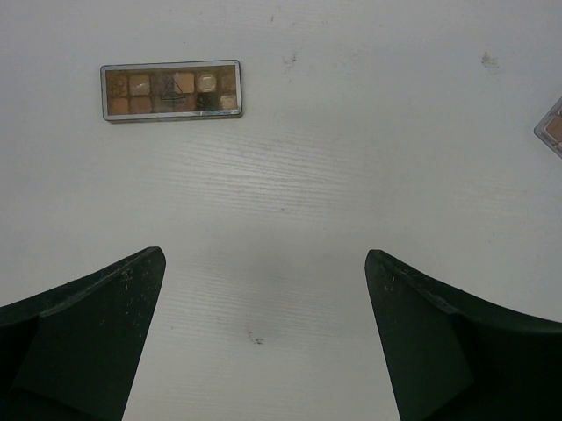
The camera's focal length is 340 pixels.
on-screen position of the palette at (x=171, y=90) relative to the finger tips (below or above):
above
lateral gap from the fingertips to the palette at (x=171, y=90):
left 9.3 cm
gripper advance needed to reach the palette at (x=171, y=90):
20.5 cm
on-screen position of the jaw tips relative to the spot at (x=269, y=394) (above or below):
above
